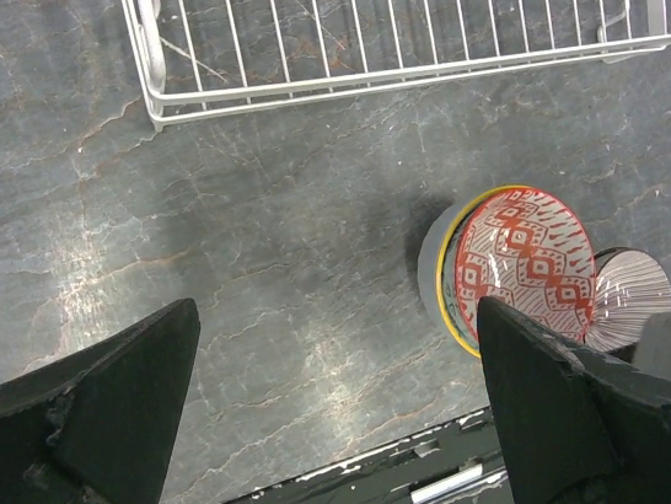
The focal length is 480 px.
Kindly provide the distance between the surface at (65, 354) and the surface at (84, 133). Reply in plain English. -> A straight line from the surface at (65, 354) to the surface at (84, 133) would be 139 millimetres long.
Work out how far the surface at (213, 187) is from the camera's viewpoint. Reply in plain English. -> The distance between the lens and the surface at (213, 187) is 324 millimetres.
I'd like the distance from the camera to the surface at (374, 470). Reply in plain English. -> In camera coordinates, the surface at (374, 470) has a depth of 382 millimetres.
What is the direct line distance between the surface at (84, 149) and the surface at (397, 229)? Reply in plain English. -> Straight-line distance, the surface at (84, 149) to the surface at (397, 229): 222 millimetres.
How far off is the surface at (84, 133) from whoever took this picture? Reply in plain English. -> The distance from the camera to the surface at (84, 133) is 295 millimetres.
